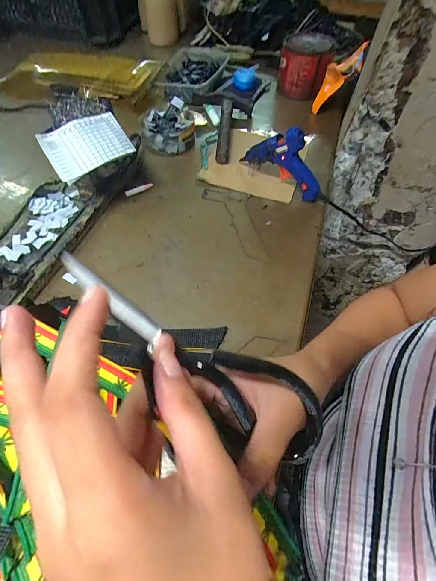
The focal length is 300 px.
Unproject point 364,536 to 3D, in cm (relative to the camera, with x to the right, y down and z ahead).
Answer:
(8.8, 14.8, 18.0)

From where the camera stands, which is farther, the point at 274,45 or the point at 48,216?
the point at 274,45

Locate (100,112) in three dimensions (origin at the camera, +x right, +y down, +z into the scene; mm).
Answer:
(-160, -242, 408)

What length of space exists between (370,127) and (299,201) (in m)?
0.138

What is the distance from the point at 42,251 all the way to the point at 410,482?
0.439 m

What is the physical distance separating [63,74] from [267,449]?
806 millimetres

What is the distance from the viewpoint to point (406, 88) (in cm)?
35.5

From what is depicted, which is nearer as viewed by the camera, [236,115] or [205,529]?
[205,529]

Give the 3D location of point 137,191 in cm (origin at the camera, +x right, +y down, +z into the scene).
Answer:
(-12.9, -16.0, 48.3)

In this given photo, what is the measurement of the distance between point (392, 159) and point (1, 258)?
1.797 ft

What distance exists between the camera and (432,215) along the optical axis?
0.481 m

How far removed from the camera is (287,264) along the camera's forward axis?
1.338 ft

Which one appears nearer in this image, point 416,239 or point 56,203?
point 56,203

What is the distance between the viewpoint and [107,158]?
394 mm

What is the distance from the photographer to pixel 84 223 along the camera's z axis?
0.429 metres

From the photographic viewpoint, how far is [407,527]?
0.540 feet

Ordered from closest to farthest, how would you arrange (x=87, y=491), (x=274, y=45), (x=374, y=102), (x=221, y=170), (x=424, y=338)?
1. (x=87, y=491)
2. (x=424, y=338)
3. (x=374, y=102)
4. (x=221, y=170)
5. (x=274, y=45)

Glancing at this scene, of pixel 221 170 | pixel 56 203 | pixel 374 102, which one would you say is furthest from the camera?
pixel 221 170

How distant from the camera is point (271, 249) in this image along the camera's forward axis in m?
0.423

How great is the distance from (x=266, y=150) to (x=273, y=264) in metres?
0.187

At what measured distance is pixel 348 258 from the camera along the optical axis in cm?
61.4

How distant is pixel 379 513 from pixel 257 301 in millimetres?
238

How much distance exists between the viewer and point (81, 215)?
1.425 feet
